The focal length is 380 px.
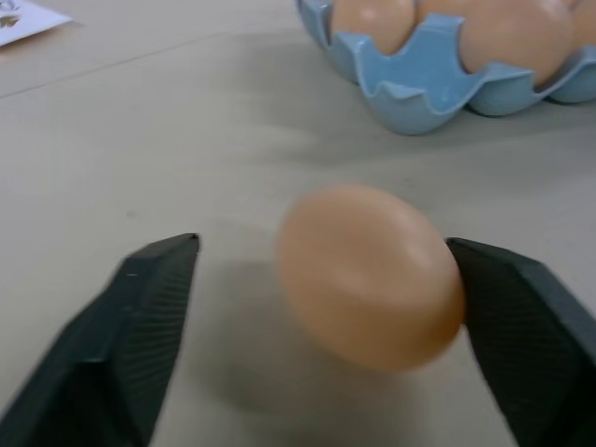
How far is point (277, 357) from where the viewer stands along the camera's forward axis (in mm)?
95

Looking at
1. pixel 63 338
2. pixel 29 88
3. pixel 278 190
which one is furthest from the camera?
pixel 29 88

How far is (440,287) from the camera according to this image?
0.081 meters

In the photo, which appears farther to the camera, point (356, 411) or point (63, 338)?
point (356, 411)

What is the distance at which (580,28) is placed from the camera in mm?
163

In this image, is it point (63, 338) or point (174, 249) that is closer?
point (63, 338)

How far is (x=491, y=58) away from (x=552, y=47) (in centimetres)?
2.3

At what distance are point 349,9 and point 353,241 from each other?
0.131 meters

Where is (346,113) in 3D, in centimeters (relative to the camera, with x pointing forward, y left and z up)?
(18.5, -2.4, 5.4)

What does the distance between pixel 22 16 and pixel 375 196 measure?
0.265 metres

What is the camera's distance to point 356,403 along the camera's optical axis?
89mm

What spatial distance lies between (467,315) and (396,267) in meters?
0.022

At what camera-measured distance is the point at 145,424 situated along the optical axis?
0.218 ft

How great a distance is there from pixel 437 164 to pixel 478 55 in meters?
0.051

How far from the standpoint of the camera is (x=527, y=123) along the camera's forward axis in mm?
180

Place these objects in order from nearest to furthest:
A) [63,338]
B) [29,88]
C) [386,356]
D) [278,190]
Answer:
[63,338] < [386,356] < [278,190] < [29,88]

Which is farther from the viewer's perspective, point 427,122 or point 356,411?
point 427,122

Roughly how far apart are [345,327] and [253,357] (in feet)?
0.088

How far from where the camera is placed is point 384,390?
0.091 meters

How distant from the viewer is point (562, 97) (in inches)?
7.22

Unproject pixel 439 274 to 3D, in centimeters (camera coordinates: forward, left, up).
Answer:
(8.2, -3.1, -1.1)

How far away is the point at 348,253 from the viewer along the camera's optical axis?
8.5 cm

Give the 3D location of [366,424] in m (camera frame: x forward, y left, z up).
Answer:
(0.086, -0.016, -0.046)
